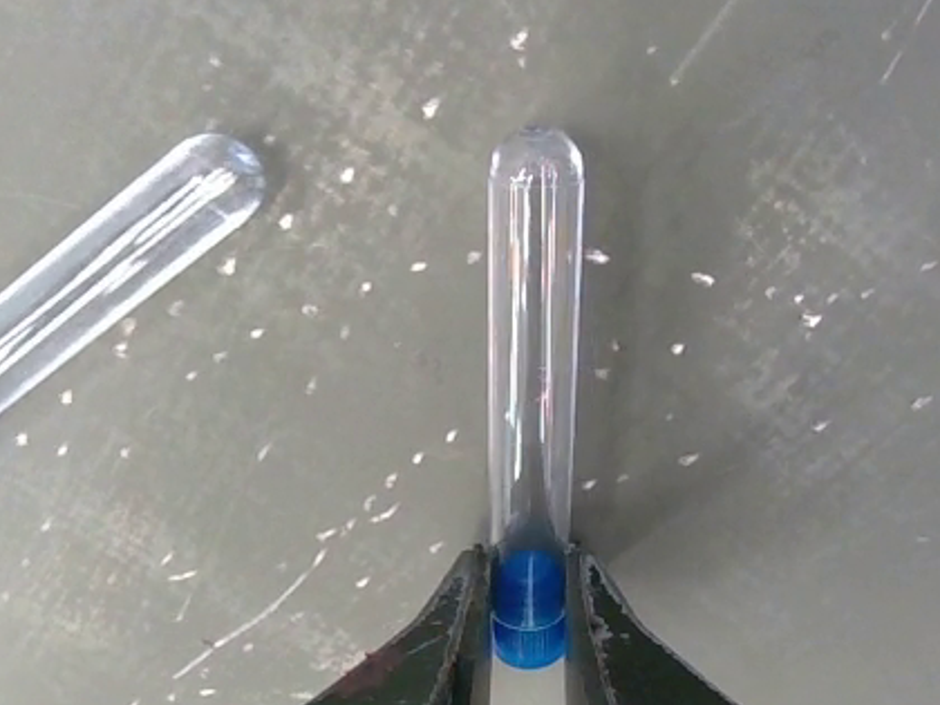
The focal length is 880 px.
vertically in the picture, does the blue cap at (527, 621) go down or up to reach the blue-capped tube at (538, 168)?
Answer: Up
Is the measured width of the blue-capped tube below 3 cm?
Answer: Yes
